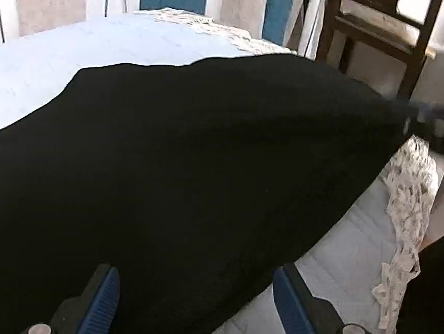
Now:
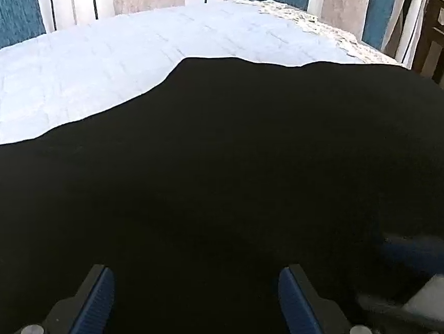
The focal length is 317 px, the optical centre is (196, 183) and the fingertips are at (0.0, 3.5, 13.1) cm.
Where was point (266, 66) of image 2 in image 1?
[156, 67]
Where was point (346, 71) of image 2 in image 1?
[234, 63]
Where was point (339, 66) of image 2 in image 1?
[227, 59]
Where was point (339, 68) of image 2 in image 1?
[227, 62]
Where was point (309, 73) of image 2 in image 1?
[198, 69]
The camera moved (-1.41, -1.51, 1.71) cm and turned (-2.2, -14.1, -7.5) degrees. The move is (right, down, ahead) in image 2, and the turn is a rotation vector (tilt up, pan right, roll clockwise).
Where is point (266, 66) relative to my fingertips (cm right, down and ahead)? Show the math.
In image 1: (156, 67)
Lens distortion: too large to triangulate
Depth ≈ 24.2 cm
Right of the camera ≈ 5.8 cm
Down from the camera ≈ -9.6 cm
Offset = (right, down, depth) - fingertips = (5.8, -9.6, 24.2) - (0.0, 3.5, 13.1) = (5.8, -13.1, 11.1) cm
Between the fingers? no
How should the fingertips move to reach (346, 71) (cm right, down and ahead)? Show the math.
In image 1: (234, 63)
Lens distortion: too large to triangulate
Depth ≈ 24.3 cm
Right of the camera ≈ 13.2 cm
Down from the camera ≈ -9.8 cm
Offset = (right, down, depth) - fingertips = (13.2, -9.8, 24.3) - (0.0, 3.5, 13.1) = (13.2, -13.3, 11.2) cm
Between the fingers? no
